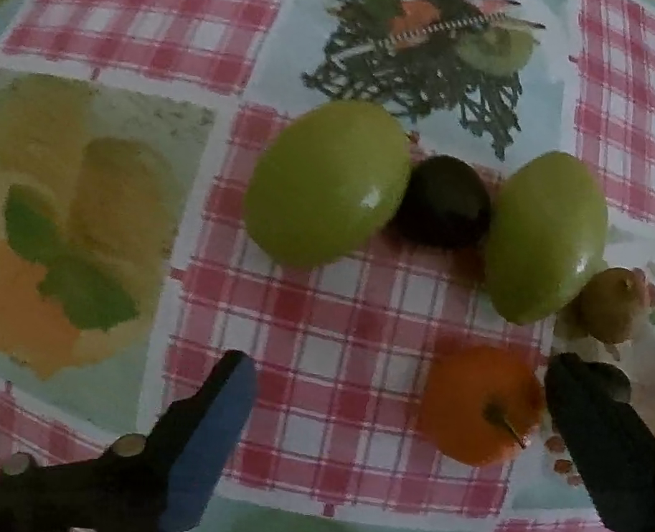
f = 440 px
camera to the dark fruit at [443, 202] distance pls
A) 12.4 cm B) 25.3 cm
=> A
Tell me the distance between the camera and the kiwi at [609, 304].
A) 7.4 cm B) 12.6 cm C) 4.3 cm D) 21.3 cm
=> B
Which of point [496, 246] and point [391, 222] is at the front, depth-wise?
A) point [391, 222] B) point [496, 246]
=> B
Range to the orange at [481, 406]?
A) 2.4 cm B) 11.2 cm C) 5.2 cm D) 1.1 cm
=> B
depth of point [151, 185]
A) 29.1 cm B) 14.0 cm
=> B
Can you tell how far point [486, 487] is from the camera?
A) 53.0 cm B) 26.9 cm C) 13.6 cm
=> C
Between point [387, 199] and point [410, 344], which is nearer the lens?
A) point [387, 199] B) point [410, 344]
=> A
